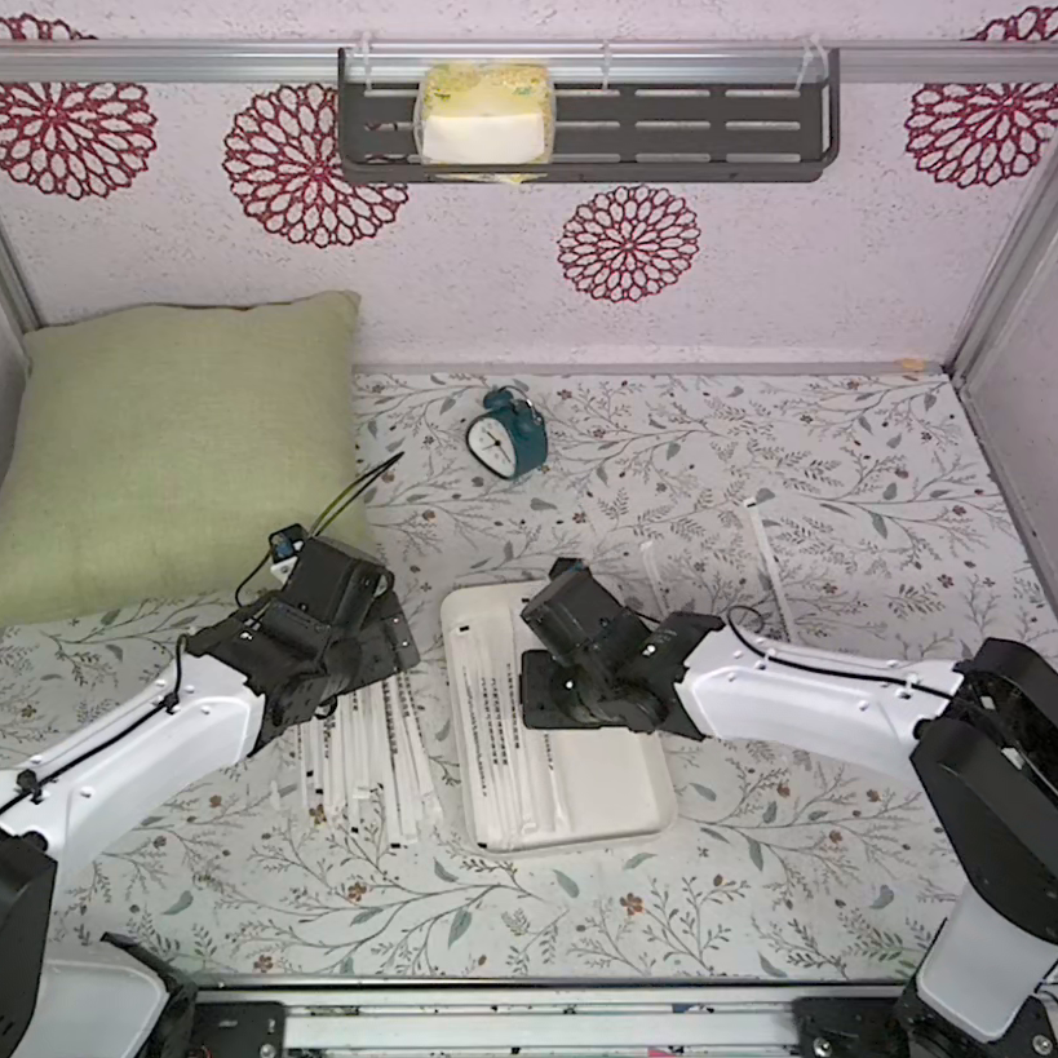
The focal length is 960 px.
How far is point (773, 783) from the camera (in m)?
0.902
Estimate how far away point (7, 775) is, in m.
0.480
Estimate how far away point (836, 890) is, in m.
0.839
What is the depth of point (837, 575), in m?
1.057
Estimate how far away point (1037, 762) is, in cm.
51.7
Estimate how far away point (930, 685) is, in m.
0.514
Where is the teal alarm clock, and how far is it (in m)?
(509, 433), 1.081 m
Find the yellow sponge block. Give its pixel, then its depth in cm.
(487, 116), 92.2 cm
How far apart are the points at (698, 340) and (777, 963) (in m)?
0.748
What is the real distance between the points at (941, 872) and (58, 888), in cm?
74.4
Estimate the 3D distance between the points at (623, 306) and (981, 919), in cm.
82.4
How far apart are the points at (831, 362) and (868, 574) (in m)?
0.345
